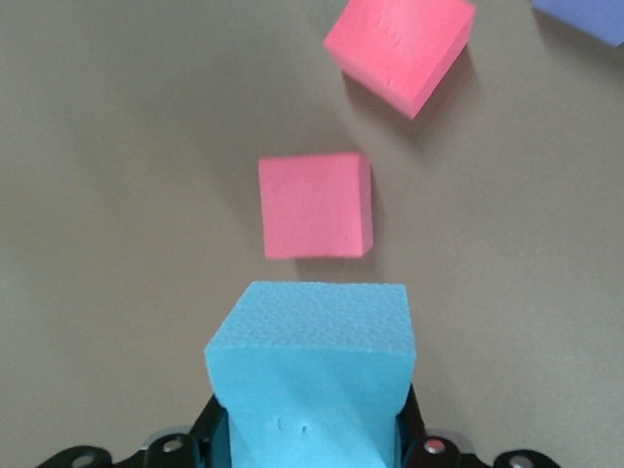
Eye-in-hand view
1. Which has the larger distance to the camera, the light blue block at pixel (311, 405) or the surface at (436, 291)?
surface at (436, 291)
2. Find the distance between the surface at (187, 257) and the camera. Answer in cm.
36.4
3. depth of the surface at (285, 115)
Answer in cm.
33.6
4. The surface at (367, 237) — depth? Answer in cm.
29.6
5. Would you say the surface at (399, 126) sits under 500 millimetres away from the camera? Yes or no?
Yes
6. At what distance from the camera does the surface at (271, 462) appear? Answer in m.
0.138
